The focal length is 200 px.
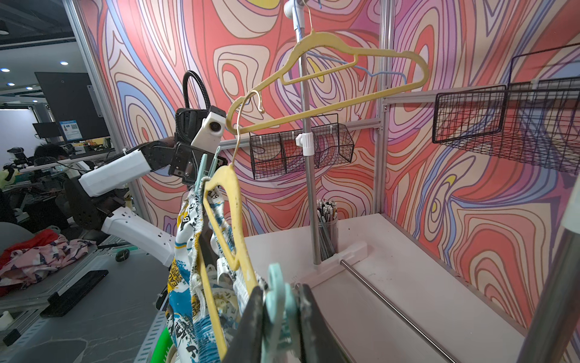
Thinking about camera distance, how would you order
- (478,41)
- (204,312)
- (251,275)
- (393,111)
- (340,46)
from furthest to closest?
(393,111)
(478,41)
(340,46)
(204,312)
(251,275)

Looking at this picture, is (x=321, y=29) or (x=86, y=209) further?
(x=321, y=29)

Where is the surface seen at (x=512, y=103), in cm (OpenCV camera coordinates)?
(47.0, -14.5, 41.0)

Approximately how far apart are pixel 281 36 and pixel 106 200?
2.337 feet

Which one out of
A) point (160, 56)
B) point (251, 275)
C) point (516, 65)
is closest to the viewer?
point (251, 275)

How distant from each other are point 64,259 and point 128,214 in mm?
779

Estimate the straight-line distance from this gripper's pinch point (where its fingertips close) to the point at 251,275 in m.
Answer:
0.052

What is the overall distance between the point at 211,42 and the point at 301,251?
29.50 inches

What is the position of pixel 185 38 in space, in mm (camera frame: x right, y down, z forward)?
(-320, -450, 687)

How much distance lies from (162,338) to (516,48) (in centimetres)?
90.1

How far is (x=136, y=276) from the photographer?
2.350 feet

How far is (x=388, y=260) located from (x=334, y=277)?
0.187 meters

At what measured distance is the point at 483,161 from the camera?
0.503m

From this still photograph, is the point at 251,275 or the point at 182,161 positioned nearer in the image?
the point at 251,275

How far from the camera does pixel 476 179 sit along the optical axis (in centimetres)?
52.3

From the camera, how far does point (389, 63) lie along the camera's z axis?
75.5cm

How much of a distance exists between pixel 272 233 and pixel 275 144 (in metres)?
0.343

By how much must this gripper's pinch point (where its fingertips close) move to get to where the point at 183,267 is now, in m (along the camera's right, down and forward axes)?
(-0.149, 0.073, 0.218)

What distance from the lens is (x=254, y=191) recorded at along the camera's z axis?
0.883 metres

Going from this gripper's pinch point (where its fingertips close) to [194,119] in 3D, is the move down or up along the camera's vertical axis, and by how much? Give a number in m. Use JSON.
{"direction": "up", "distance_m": 0.170}

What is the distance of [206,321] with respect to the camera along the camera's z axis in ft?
0.707

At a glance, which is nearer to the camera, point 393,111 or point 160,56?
point 160,56

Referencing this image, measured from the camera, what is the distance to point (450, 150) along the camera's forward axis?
1.908 ft

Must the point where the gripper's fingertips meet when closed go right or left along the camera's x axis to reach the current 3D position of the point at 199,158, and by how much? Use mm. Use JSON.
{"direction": "left", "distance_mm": 153}

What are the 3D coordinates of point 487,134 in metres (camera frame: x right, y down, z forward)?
(0.476, -0.100, 0.464)

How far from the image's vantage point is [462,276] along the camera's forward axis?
22.90 inches

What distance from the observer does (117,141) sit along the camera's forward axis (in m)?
0.738
